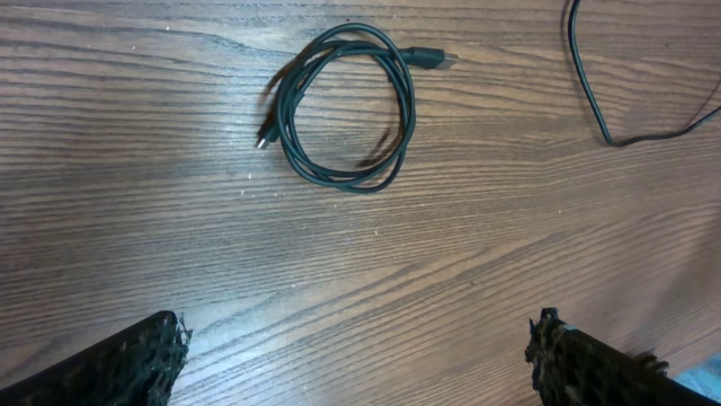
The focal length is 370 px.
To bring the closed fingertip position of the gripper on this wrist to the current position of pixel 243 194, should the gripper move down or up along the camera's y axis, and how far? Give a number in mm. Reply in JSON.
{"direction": "up", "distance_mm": 39}

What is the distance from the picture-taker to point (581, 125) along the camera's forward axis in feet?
1.096

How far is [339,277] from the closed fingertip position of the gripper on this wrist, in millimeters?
169

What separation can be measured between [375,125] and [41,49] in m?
0.179

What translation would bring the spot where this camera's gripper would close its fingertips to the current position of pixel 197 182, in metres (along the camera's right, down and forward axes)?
(-0.093, -0.046, 0.115)

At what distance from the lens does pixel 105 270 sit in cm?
20.0

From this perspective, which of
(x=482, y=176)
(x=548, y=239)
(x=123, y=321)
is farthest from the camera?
(x=548, y=239)

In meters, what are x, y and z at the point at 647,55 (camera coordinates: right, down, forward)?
(0.278, -0.144, 0.353)

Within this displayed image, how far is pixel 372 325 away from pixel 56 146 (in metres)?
0.227

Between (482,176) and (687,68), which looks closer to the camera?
(482,176)

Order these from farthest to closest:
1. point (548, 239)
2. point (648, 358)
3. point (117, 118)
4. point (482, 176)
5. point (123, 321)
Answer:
1. point (648, 358)
2. point (548, 239)
3. point (482, 176)
4. point (123, 321)
5. point (117, 118)

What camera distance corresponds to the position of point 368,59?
0.237 m

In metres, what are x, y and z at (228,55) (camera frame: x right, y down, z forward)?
(-0.074, -0.082, 0.202)

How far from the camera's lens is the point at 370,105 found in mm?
244

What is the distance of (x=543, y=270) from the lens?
1.168 ft

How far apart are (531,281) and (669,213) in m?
0.227

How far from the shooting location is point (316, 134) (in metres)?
0.233

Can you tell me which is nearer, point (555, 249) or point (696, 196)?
point (555, 249)

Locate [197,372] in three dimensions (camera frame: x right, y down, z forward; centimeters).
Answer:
(-10.5, 10.9, 23.4)

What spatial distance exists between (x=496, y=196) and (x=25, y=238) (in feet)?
1.020

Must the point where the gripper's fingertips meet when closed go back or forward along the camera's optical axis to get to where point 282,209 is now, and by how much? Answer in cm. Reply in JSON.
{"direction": "forward", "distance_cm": 13.9}

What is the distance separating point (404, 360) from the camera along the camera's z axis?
12.04 inches

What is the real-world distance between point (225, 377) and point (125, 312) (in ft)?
0.254

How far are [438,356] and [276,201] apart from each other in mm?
204

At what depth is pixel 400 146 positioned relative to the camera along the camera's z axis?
0.243m

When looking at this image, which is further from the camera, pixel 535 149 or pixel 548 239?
pixel 548 239

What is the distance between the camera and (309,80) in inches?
8.29
